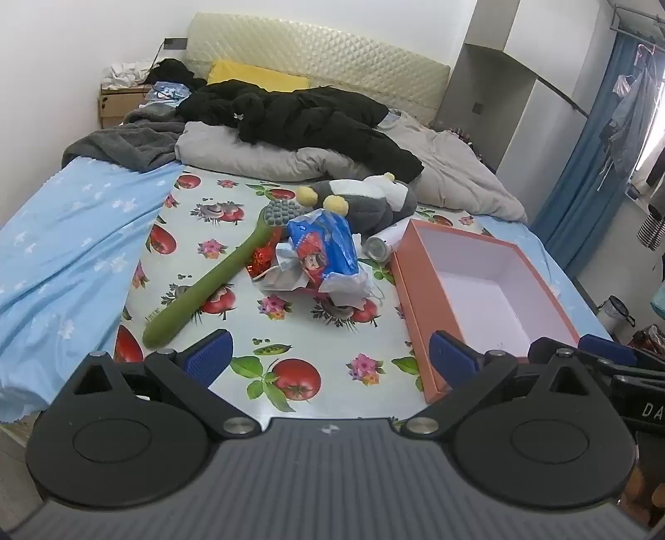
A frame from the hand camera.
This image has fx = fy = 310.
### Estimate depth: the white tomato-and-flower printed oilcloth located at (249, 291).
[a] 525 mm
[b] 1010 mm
[a]

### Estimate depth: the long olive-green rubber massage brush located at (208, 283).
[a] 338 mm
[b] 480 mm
[b]

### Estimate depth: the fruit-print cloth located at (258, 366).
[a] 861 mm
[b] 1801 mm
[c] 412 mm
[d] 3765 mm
[c]

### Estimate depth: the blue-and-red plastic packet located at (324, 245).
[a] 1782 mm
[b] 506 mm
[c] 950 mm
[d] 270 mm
[b]

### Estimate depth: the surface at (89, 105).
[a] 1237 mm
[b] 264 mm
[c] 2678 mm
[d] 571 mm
[a]

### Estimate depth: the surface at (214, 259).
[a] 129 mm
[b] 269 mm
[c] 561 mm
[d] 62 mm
[c]

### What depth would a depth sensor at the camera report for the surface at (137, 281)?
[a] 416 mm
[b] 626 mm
[a]

